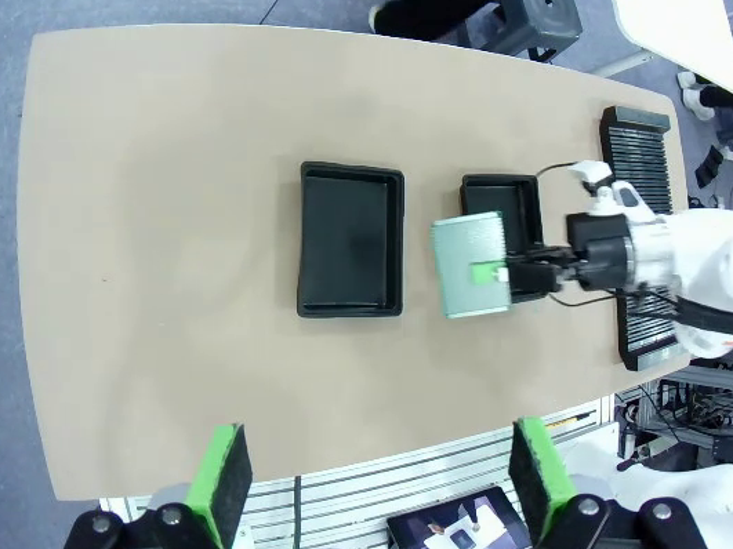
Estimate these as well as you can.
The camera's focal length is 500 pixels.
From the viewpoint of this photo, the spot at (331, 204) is 63.5 centimetres away.
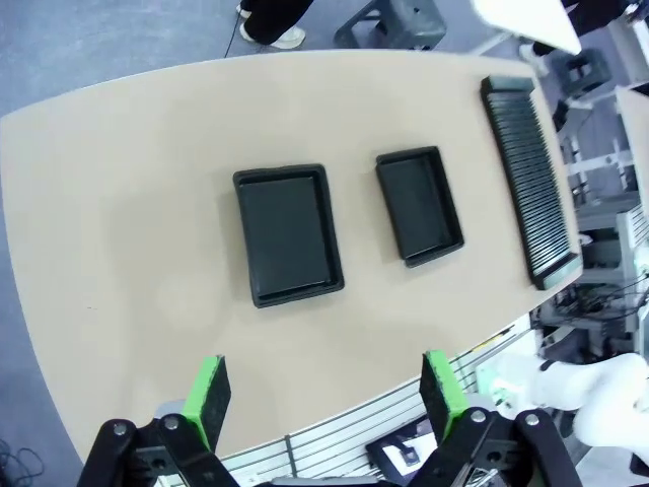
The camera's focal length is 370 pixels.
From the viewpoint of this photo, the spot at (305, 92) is 55.9 centimetres away.
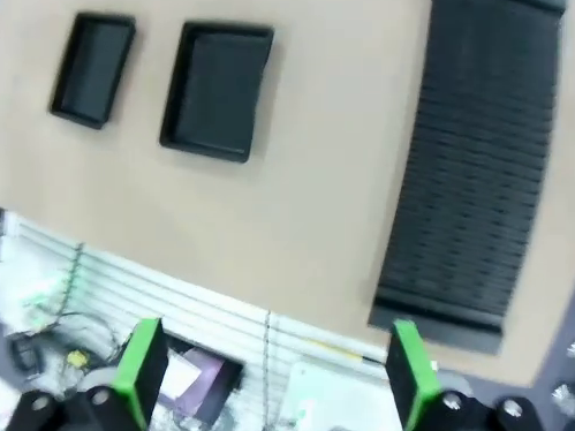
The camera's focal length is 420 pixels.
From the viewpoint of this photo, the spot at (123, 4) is 58.8 centimetres away.
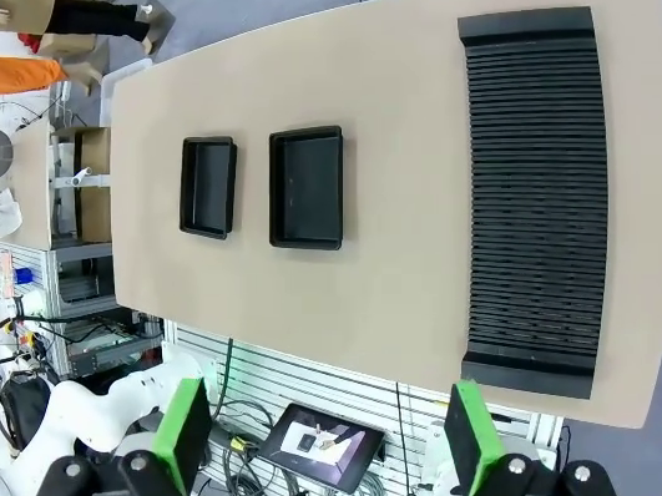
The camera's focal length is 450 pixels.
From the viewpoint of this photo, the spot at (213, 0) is 197.7 centimetres away.
